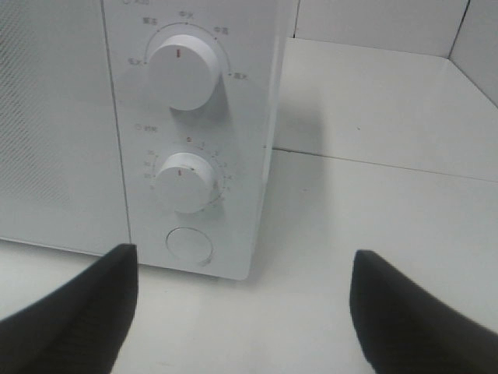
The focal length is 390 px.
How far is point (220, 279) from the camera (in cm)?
32.8
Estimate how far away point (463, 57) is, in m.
0.891
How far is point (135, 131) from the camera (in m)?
0.248
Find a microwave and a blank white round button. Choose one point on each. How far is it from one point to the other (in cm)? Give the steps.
Microwave: at (138, 103), depth ~ 23.7 cm
Blank white round button: at (189, 245), depth ~ 29.2 cm
Difference across the image ~ 9.9 cm
Depth difference = 29.2 - 23.7 = 5.5 cm
Distance = sqrt(difference across the image**2 + depth difference**2) = sqrt(9.9**2 + 5.5**2) = 11.3 cm
